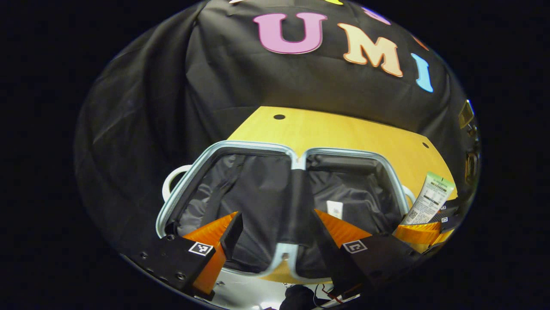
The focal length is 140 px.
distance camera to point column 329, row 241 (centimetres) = 7.4
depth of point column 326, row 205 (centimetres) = 25.5
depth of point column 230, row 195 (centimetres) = 24.8
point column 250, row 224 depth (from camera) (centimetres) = 20.4
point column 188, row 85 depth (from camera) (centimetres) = 56.0
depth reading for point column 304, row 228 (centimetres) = 16.8
